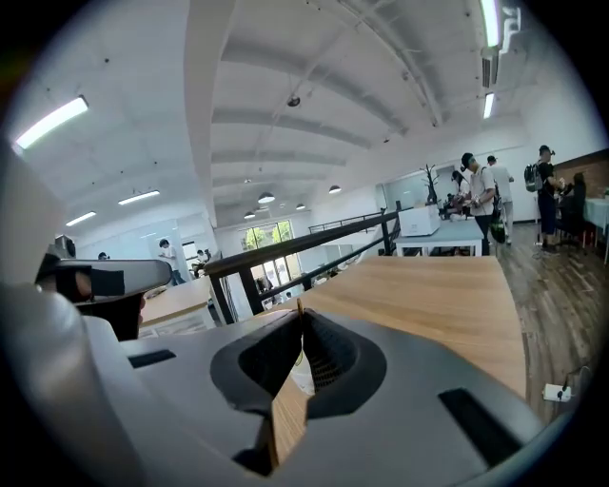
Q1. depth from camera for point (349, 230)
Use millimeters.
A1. 1027mm

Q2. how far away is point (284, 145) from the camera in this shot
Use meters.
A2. 3.773m

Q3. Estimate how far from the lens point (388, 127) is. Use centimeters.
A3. 343.9cm

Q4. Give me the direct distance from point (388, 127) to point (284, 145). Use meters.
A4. 3.343m

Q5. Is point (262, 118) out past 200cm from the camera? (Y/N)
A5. Y

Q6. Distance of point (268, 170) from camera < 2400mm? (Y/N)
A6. N

